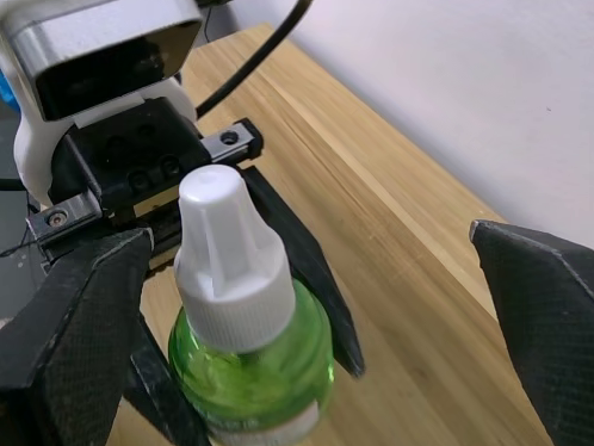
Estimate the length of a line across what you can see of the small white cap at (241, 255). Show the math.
Real span ≈ 2.3 cm
Opposite edges: (175, 269), (283, 247)
Span in the image = √((283 − 175)² + (269 − 247)²) = 110 px
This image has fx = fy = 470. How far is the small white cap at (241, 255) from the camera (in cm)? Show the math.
Depth = focal length × real span ÷ span in the image = 470 × 2.3 ÷ 110 = 9.8 cm
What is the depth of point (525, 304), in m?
0.081
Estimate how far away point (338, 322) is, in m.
0.126
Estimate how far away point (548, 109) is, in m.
0.266
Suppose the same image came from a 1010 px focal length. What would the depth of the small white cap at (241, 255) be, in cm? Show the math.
Depth = focal length × real span ÷ span in the image = 1010 × 2.3 ÷ 110 = 21.1 cm
